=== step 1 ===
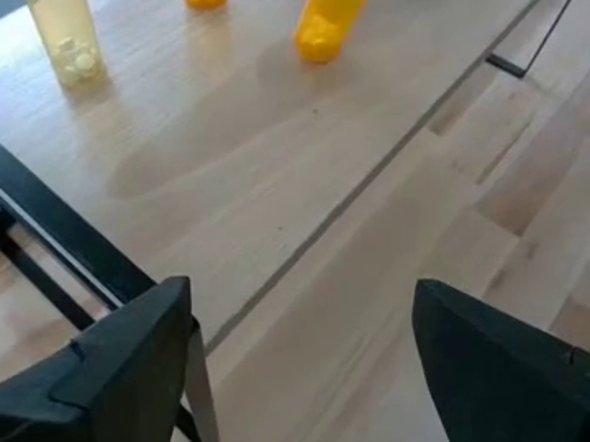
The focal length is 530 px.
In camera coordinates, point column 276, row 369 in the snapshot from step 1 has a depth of 32 centimetres.
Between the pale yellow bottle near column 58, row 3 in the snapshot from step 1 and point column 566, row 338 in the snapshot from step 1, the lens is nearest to the pale yellow bottle near column 58, row 3 in the snapshot from step 1.
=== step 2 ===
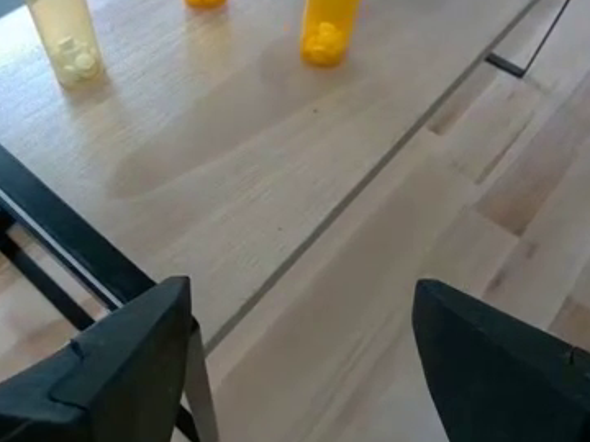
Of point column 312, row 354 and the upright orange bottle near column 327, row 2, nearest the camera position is the upright orange bottle near column 327, row 2.
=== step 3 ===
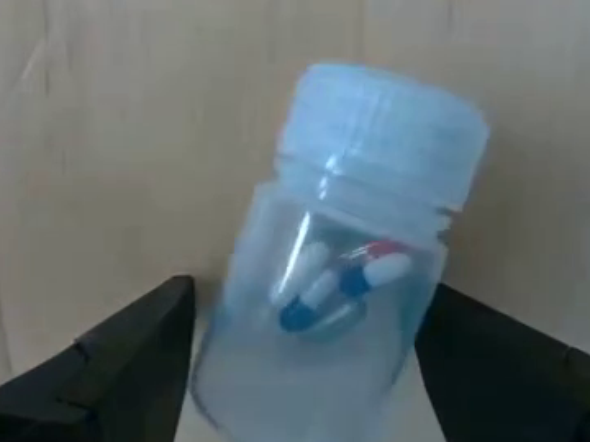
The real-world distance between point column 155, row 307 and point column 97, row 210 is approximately 3 centimetres.
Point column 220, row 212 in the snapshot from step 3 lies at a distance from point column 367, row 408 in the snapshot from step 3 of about 4 centimetres.
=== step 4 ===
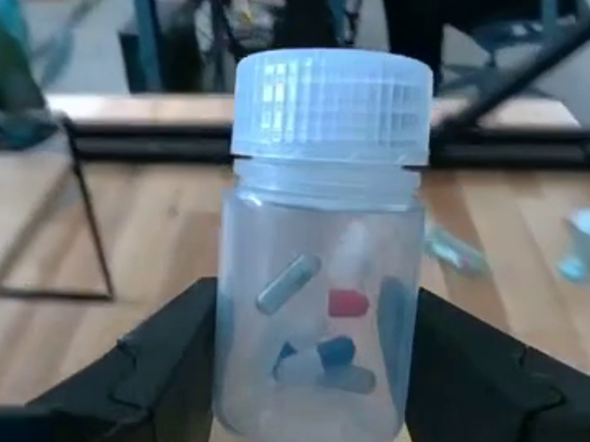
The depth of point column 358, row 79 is 8 centimetres.
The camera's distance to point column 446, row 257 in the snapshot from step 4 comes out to 50 centimetres.
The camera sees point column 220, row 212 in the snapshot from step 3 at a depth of 10 centimetres.
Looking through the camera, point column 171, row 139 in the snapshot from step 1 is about 22 centimetres away.
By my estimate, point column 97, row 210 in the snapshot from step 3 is 10 centimetres from the camera.
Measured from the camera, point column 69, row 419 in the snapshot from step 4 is 4 centimetres away.
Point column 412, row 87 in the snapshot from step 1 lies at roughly 24 centimetres from the camera.
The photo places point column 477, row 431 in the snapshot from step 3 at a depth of 8 centimetres.
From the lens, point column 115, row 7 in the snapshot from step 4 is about 384 centimetres away.
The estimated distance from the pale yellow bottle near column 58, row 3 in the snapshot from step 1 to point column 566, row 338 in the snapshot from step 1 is 34 centimetres.
